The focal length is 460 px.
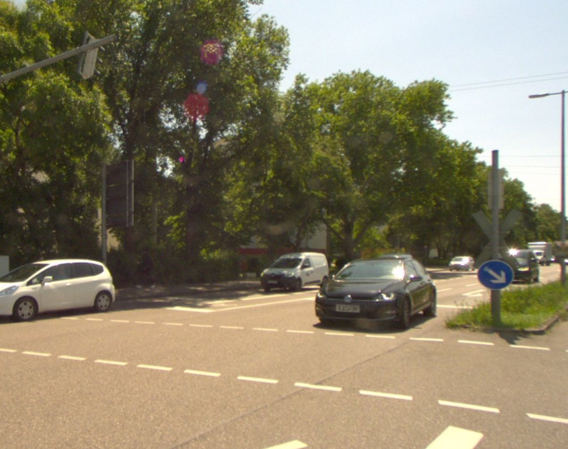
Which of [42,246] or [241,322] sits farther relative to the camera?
[42,246]

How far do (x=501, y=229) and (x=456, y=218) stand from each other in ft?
52.9

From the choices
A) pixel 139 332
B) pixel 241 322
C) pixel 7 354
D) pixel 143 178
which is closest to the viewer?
pixel 7 354

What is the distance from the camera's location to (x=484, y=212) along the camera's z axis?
75540 millimetres

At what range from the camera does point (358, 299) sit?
1055 cm

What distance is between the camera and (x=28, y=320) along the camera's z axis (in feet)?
32.2

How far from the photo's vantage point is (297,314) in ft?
42.8

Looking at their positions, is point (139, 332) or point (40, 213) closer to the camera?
point (139, 332)

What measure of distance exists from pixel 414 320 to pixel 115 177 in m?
13.5

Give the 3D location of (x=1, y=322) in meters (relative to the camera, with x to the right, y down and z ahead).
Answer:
(-6.73, 2.35, 9.61)

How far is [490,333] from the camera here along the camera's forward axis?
10085mm

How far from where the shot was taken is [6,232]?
1636cm

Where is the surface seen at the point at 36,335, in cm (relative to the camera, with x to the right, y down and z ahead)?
(-518, 232, 860)

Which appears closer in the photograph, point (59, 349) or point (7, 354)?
point (7, 354)

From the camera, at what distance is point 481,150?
5130 cm

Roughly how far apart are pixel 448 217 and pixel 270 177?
37.5 m

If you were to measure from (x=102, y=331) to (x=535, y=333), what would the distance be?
842 cm

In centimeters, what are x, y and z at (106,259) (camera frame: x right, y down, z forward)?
(-772, 148, 1871)

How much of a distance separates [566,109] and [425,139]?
2260cm

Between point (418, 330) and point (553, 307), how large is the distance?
17.4 ft

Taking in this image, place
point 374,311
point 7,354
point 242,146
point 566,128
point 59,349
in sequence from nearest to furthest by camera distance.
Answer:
1. point 7,354
2. point 59,349
3. point 374,311
4. point 566,128
5. point 242,146

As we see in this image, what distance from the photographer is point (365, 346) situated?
8.53 metres

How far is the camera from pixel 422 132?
46.8 metres
